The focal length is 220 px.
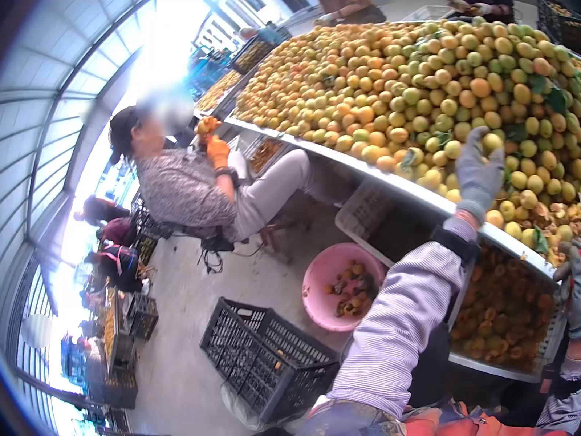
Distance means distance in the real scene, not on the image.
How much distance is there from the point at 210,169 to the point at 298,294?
26.70 inches

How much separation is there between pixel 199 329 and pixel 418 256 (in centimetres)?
155.8

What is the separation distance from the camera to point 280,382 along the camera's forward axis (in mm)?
536

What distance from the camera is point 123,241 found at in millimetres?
2337

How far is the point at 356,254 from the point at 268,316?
0.545 m

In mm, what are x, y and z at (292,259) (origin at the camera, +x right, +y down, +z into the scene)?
(8, 211, 1134)

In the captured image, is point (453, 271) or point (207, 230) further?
point (207, 230)

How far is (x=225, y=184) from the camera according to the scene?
30.39 inches

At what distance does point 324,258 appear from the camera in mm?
917

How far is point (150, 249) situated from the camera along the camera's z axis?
98.37 inches

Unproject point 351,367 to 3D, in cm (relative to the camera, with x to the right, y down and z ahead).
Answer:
(6.2, 16.3, 19.6)

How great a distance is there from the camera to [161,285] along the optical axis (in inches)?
77.59

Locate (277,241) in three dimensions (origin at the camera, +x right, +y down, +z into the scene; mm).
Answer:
(-75, 132, 1246)

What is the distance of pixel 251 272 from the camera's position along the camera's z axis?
129.8 centimetres

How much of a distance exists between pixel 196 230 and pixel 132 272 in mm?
1924

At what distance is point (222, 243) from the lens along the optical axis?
92.8 cm

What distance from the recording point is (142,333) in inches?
66.09

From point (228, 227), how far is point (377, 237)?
624 millimetres

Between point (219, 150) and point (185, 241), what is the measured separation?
1.470m
